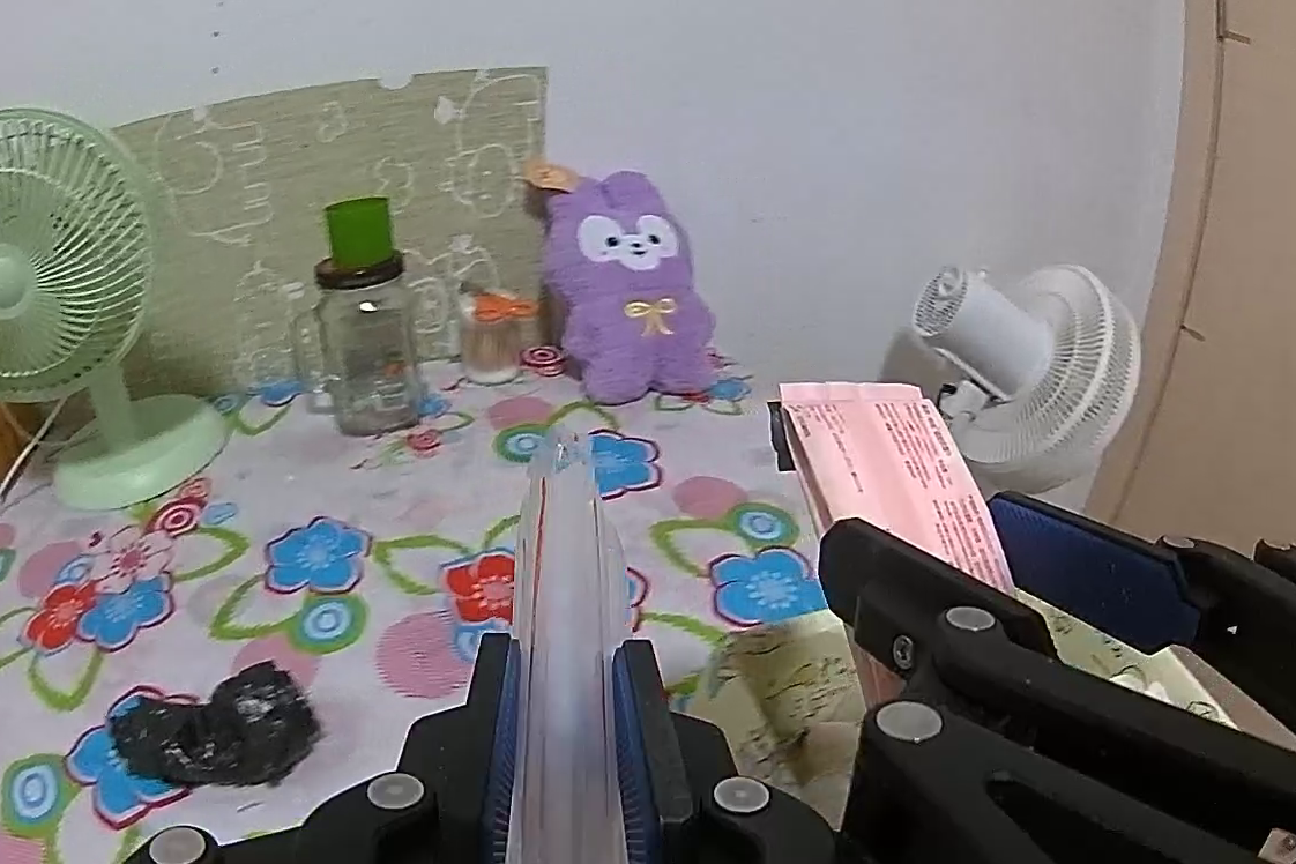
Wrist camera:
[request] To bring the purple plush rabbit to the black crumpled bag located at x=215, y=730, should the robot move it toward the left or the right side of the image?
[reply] left
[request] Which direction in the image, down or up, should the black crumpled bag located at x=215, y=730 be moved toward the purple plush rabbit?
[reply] up
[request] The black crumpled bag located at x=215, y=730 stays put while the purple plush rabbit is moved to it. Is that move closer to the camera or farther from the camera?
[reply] closer
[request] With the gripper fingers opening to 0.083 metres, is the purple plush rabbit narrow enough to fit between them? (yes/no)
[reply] no
